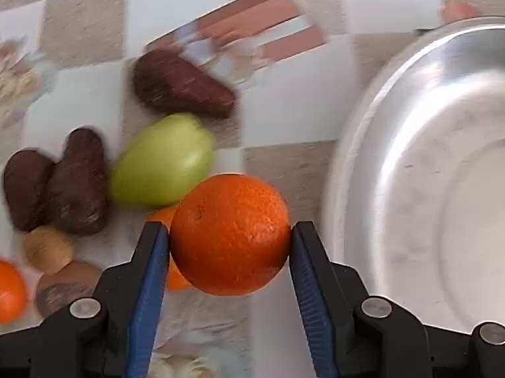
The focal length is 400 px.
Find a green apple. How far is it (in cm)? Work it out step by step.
Pixel: (166, 159)
Endpoints: (119, 203), (202, 126)
Apparent span = √((202 - 119)² + (203 - 126)²) = 113 px
True span ≈ 5.2 cm
Depth = focal length × true span / apparent span = 400 × 5.2 / 113 = 18.4 cm
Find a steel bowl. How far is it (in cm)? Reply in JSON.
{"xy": [502, 180], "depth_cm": 17.8}
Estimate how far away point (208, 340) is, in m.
0.170
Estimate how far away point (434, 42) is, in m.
0.179
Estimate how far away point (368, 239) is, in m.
0.174
